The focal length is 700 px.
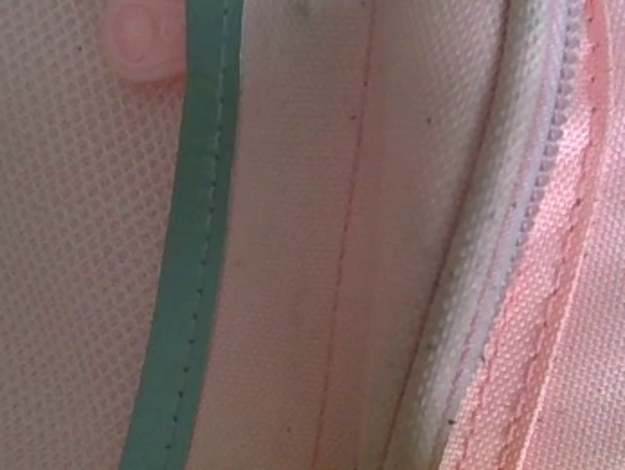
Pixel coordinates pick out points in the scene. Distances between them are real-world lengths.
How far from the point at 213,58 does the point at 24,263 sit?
46mm

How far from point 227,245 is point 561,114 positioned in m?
0.053

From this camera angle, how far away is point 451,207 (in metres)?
0.078

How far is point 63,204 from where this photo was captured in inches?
4.52

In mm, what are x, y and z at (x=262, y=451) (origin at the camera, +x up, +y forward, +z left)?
(-33, 108, 8)

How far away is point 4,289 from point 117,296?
2.1cm

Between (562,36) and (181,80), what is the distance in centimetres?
5.8

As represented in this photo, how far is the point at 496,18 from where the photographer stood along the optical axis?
0.078 metres

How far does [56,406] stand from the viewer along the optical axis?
0.119m

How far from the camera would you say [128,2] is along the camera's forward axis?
0.112m

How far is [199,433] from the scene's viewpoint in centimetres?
10.9

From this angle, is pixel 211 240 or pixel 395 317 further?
pixel 211 240

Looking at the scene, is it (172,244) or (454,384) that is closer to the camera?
(454,384)

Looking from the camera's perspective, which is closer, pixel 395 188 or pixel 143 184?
pixel 395 188

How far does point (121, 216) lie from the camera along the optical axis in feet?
0.373

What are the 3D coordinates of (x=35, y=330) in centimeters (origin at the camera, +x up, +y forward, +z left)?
(-1.6, 11.9, 4.6)

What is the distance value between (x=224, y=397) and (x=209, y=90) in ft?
0.153

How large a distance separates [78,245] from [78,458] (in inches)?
1.39

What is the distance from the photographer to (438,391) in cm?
7.6

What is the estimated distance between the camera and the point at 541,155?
78 mm

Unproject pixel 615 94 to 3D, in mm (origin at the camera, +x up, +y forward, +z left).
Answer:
(21, 100, -44)
